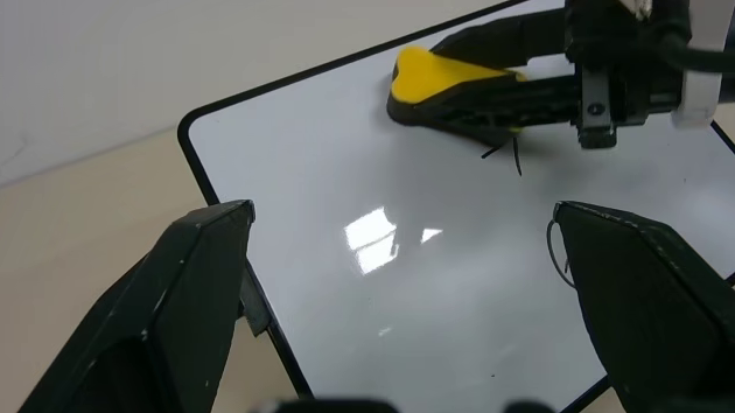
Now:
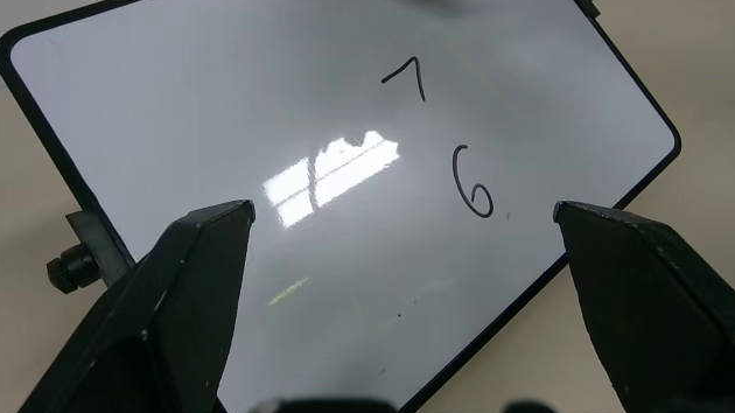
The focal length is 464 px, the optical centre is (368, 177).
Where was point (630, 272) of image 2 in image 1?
on the gripper
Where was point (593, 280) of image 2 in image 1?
on the gripper
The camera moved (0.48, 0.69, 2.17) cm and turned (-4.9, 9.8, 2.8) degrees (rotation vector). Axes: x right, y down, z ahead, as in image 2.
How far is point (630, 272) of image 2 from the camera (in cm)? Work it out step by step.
In image 1: it moves with the camera, so can't triangulate
Depth ≈ 7.6 cm
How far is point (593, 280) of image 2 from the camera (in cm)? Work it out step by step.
In image 1: it moves with the camera, so can't triangulate
Depth ≈ 9.0 cm
